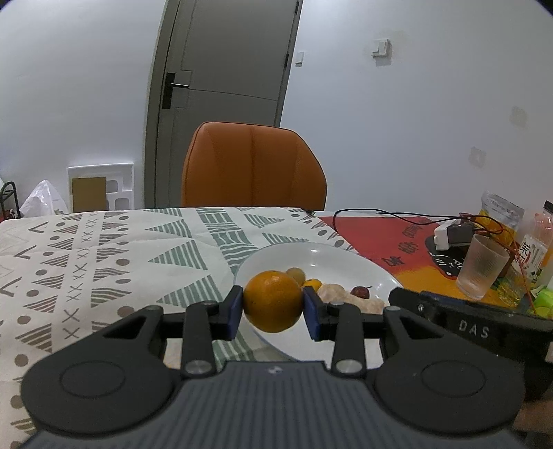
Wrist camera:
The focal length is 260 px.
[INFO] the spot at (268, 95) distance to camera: 157.9 centimeters.
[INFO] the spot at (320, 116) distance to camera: 130.8 centimeters.
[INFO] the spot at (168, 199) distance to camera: 161.8 centimeters.
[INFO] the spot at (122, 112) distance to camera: 124.1 centimeters.
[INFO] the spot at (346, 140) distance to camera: 114.5 centimeters.
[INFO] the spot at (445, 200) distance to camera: 72.0 centimeters.
